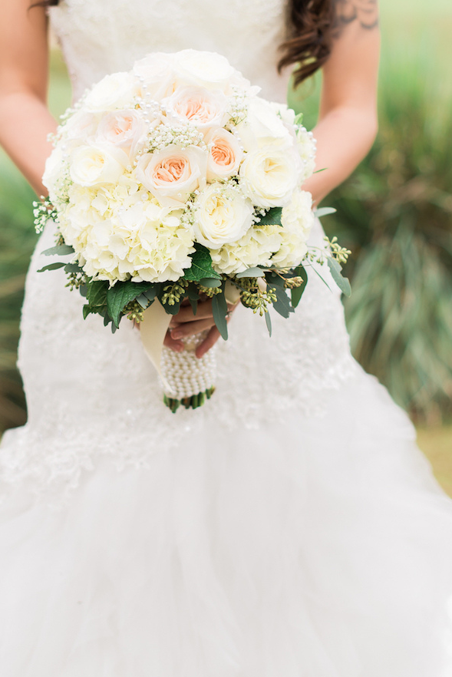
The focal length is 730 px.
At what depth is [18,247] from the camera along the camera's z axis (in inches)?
169

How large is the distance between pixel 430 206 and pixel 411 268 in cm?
41

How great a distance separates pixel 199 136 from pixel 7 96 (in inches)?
31.5

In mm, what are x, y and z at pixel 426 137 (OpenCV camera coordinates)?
(1144, -1153, 4188)

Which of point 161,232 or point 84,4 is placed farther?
point 84,4

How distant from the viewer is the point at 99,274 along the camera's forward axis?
1.23 meters

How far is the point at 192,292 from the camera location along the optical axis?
1.28 metres

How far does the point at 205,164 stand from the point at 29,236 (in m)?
3.32

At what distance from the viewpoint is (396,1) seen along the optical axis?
589cm

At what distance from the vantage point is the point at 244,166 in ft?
3.98

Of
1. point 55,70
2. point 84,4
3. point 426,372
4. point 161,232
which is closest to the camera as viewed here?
point 161,232

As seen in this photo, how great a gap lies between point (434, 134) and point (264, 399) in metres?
2.99

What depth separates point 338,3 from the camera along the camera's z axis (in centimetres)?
179

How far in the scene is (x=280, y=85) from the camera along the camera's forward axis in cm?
182

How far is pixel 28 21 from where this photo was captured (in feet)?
5.68

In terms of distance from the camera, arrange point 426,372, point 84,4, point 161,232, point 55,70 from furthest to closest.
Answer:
point 55,70 > point 426,372 > point 84,4 > point 161,232

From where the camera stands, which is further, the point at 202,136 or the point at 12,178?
the point at 12,178

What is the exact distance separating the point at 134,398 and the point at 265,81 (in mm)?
830

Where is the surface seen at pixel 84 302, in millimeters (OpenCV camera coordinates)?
(-338, -85, 1735)

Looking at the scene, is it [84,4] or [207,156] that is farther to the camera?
[84,4]

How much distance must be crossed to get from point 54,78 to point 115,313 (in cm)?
1166

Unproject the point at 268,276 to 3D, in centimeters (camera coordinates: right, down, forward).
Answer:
(8, -11, 132)

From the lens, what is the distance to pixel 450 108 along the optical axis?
167 inches
